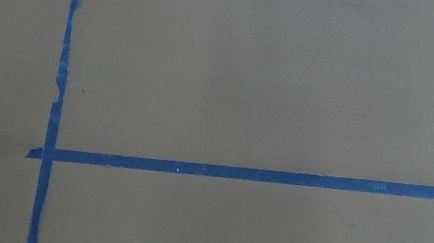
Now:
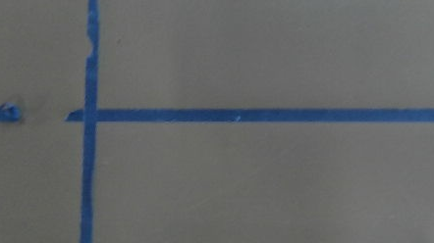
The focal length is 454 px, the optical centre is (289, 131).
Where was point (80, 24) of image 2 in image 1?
[50, 72]
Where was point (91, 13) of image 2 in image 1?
[62, 63]
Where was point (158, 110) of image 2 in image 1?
[108, 155]
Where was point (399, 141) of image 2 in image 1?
[317, 205]
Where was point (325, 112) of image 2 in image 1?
[255, 172]
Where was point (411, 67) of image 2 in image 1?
[335, 140]
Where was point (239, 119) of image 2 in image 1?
[178, 170]
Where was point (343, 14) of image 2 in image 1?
[280, 87]
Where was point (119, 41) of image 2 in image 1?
[82, 91]
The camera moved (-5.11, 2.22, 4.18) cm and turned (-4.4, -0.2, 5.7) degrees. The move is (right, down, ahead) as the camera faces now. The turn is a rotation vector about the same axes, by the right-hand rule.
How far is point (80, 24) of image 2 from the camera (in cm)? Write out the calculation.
Same point in image 1: (50, 72)
Lens distortion: small
Corrected for the turn = (50, 72) rotated by (4.4, 0.2, -5.7) degrees = (43, 61)
Disparity in x = 43 - 80 = -37 px
Pixels from centre = 43 - 289 = -246 px
Depth = (focal length * move right - pixels from centre * move ahead) / disparity = (454 * (-5.11) - (-246) * 4.18) / (-37) = (-2319.94 - (-1028.28)) / (-37) = -1291.66 / (-37) = 34.9 cm
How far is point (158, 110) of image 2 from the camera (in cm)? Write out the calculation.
Same point in image 1: (108, 155)
Lens distortion: small
Corrected for the turn = (108, 155) rotated by (4.4, 0.2, -5.7) degrees = (112, 138)
Disparity in x = 112 - 158 = -46 px
Pixels from centre = 112 - 289 = -177 px
Depth = (focal length * move right - pixels from centre * move ahead) / disparity = (454 * (-5.11) - (-177) * 4.18) / (-46) = (-2319.94 - (-739.86)) / (-46) = -1580.08 / (-46) = 34.3 cm
